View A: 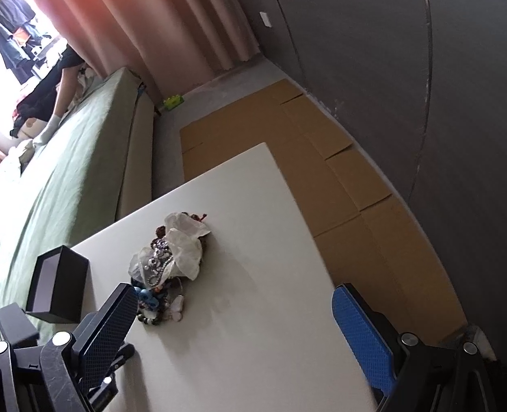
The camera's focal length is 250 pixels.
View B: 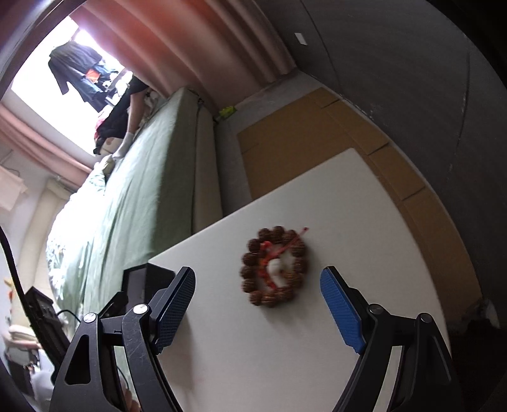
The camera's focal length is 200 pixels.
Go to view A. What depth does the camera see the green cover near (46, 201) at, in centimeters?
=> 58.7 centimetres.
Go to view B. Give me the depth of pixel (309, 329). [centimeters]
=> 17.0 centimetres.
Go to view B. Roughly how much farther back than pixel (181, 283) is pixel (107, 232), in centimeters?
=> 58.2 centimetres.
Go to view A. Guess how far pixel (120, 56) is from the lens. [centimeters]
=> 120.0 centimetres.
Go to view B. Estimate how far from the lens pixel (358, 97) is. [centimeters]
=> 69.3 centimetres.
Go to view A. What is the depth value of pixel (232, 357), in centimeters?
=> 20.1 centimetres.
